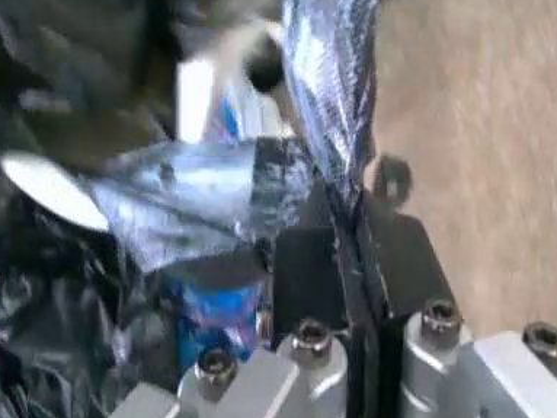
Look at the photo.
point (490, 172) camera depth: 54 centimeters
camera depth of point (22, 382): 65 centimeters
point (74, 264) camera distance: 63 centimeters
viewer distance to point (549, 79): 51 centimeters
